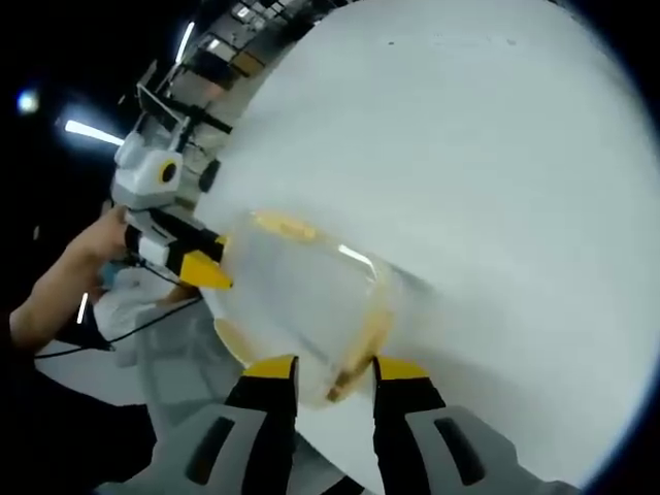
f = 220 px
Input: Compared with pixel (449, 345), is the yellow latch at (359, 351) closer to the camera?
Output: Yes.
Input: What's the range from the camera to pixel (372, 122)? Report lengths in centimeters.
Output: 22.5cm.
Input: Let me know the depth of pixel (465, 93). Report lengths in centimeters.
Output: 15.8cm.
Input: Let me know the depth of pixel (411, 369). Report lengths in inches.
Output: 3.5in.
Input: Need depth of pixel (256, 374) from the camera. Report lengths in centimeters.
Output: 8.4cm.
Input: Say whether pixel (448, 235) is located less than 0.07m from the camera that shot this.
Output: No.
